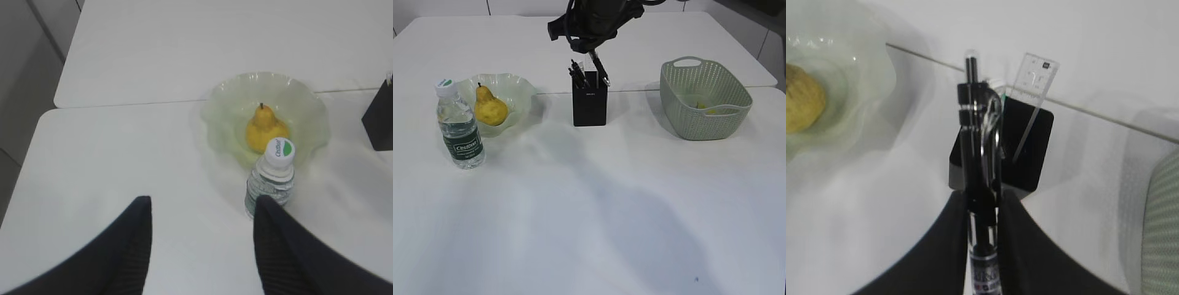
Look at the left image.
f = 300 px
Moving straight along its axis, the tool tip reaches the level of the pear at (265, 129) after 0.368 m.
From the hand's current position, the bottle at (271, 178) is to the right.
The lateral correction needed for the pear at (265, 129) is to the right.
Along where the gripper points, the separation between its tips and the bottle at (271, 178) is 0.224 m.
